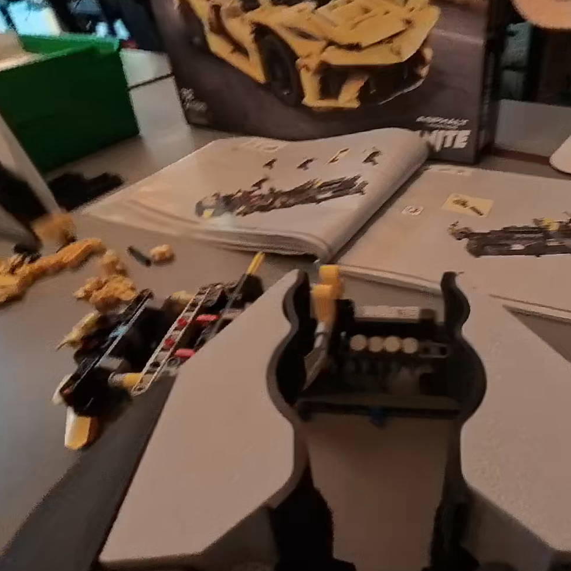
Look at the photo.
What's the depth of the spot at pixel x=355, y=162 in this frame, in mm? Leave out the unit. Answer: 436
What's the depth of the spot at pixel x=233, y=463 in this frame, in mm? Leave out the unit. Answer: 76
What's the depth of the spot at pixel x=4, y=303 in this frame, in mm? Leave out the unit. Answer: 385
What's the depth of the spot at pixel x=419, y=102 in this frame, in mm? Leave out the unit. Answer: 449
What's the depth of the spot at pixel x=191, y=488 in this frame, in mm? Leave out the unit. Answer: 74
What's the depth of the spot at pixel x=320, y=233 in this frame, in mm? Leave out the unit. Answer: 347
